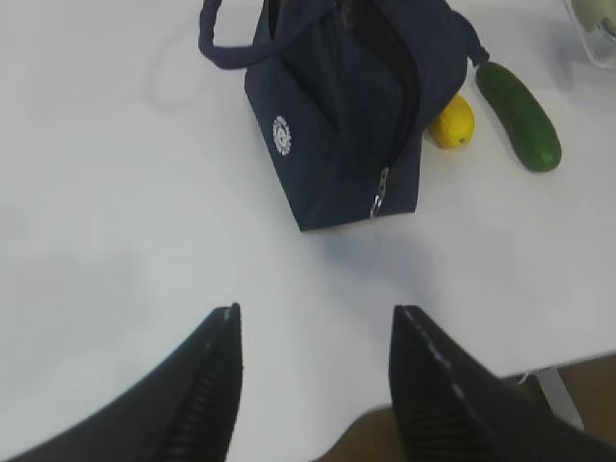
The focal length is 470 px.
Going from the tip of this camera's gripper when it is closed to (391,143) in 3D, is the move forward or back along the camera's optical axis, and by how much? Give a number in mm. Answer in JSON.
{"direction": "forward", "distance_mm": 212}

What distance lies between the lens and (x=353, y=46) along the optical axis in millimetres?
305

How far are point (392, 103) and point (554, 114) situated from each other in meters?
0.33

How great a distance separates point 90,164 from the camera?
438mm

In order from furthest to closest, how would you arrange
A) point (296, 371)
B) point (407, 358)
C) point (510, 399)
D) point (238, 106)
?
1. point (238, 106)
2. point (296, 371)
3. point (407, 358)
4. point (510, 399)

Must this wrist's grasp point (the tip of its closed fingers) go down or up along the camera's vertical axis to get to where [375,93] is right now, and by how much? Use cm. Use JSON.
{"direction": "up", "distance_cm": 10.9}

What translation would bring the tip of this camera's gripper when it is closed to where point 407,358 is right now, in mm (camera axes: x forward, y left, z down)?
(-1, -23, 4)

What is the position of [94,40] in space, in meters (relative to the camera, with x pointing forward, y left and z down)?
(0.535, 0.239, -0.195)

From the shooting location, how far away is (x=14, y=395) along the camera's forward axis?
0.32 metres

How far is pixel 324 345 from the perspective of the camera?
1.190 feet

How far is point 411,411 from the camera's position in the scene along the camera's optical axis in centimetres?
11.5

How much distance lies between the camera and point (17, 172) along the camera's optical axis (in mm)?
423

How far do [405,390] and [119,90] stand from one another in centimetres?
46.9

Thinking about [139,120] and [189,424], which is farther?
[139,120]

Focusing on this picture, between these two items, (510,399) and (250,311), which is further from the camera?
(250,311)

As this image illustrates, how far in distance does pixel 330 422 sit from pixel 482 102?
0.38 m

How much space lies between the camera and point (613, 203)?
0.48 meters

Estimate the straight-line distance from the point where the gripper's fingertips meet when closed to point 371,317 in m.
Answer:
0.27

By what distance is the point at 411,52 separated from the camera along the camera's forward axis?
312 mm

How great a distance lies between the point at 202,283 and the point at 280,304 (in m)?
0.07

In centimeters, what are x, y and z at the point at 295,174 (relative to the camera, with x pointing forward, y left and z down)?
(39.5, 1.0, -3.4)

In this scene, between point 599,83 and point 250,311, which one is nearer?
point 250,311

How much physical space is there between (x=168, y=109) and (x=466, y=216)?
0.32 m

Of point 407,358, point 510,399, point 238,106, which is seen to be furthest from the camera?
point 238,106

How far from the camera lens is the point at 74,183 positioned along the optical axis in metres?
0.42

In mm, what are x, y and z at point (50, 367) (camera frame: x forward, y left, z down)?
(332, 179, 106)

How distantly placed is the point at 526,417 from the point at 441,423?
0.078 feet
